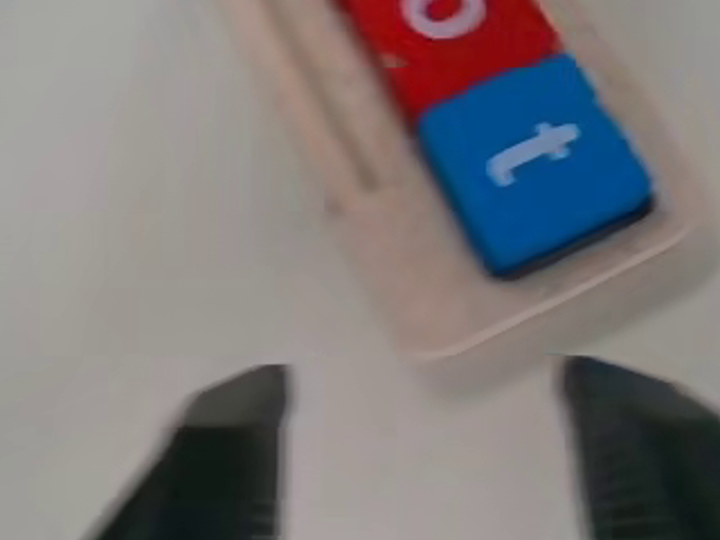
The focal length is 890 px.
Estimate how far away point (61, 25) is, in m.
0.192
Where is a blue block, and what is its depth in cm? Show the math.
Position in the image: (538, 172)
Opposite edges: (452, 204), (613, 123)
Span in the image = √((613 − 452)² + (204 − 123)²) = 180 px
True span ≈ 3.2 cm
Distance = focal length × true span ÷ span in the image = 890 × 3.2 ÷ 180 = 15.8 cm
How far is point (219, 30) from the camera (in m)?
0.182
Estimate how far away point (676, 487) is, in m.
0.070
